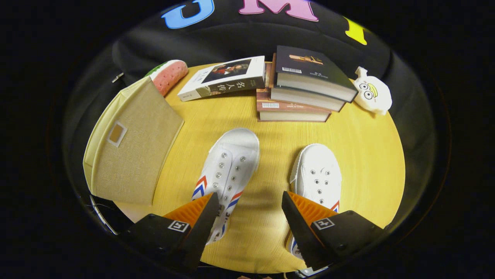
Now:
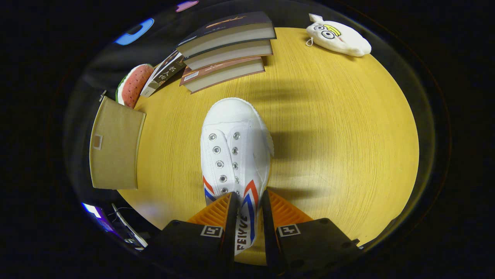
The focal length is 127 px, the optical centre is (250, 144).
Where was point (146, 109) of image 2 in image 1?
[184, 114]
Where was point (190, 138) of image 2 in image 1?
[262, 165]
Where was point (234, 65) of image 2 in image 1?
[310, 111]
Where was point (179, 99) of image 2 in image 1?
[242, 120]
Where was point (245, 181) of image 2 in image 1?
[330, 201]
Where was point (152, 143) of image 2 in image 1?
[193, 158]
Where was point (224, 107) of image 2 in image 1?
[318, 149]
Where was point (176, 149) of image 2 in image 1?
hidden
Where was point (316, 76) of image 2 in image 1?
[354, 133]
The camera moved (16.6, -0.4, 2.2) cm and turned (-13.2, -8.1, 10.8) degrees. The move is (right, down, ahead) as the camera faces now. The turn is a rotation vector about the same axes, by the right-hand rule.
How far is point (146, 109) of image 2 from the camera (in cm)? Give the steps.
Same point in image 1: (184, 114)
Lens distortion: too large to triangulate
Depth by eye ≈ 30.0 cm
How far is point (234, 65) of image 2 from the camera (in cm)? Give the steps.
Same point in image 1: (310, 111)
Lens distortion: too large to triangulate
Depth by eye ≈ 17.5 cm
